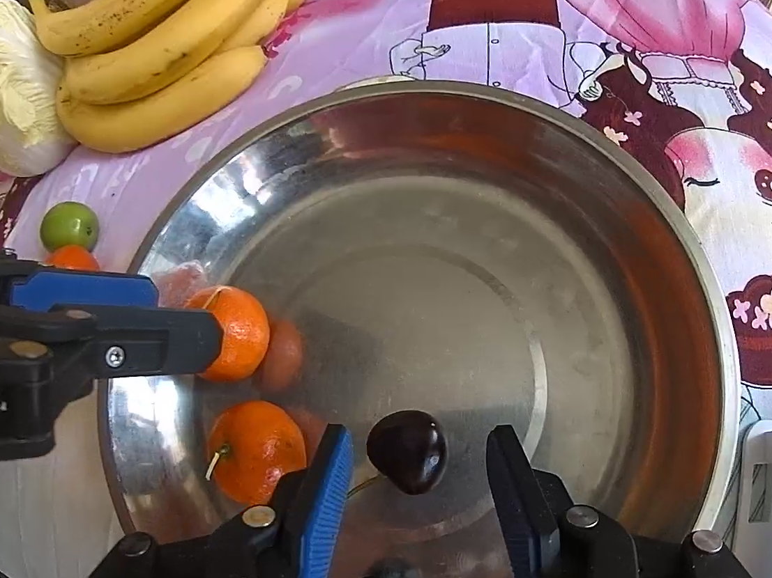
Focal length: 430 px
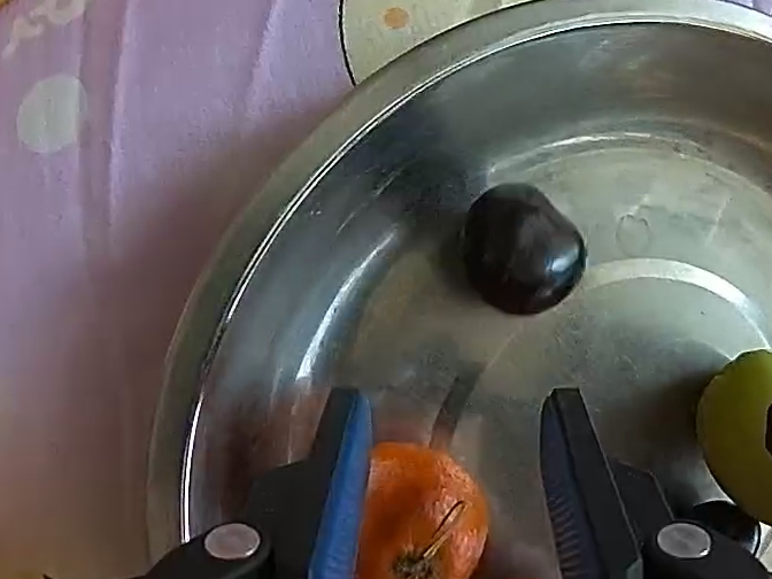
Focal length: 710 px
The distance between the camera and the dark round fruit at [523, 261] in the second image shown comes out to 15.3cm.
